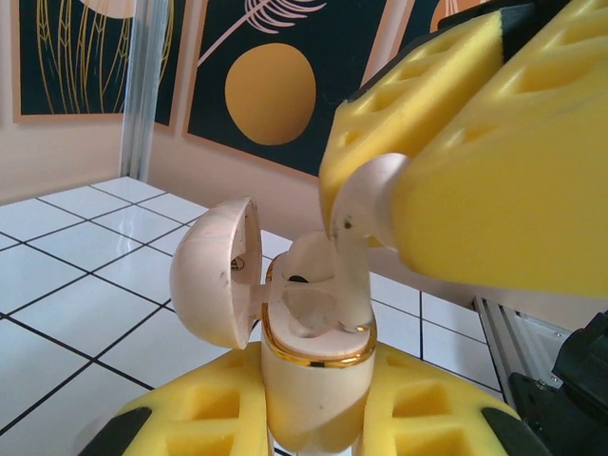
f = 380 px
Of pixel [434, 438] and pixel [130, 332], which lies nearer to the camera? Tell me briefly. Of pixel [434, 438] and pixel [130, 332], the shallower in depth is pixel [434, 438].
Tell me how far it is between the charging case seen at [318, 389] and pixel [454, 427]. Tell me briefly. Taking depth into account, the charging case seen at [318, 389] and pixel [454, 427] are 2.4cm apart.
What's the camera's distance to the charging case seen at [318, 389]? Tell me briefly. Relative to the camera, the charging case seen at [318, 389] sits at a depth of 6.9cm.
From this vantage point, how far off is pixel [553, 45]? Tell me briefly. Pixel [553, 45] sits 6.0cm from the camera.
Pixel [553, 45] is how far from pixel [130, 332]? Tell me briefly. As the crow flies, pixel [130, 332] to pixel [553, 45] is 39.9cm.
